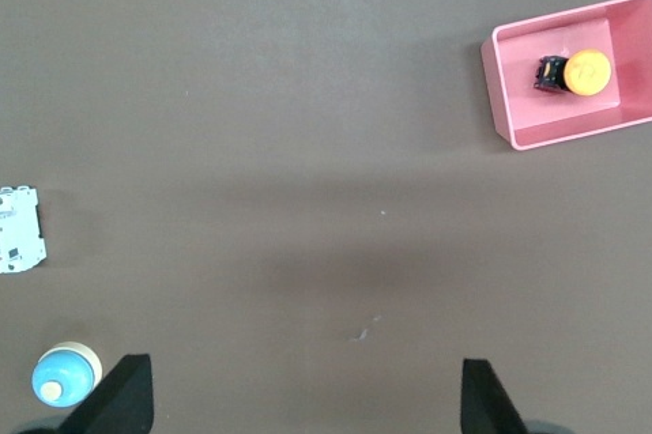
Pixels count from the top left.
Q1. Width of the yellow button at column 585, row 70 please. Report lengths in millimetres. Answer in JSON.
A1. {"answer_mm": 40}

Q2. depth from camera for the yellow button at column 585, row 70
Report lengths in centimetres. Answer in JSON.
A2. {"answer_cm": 44.1}

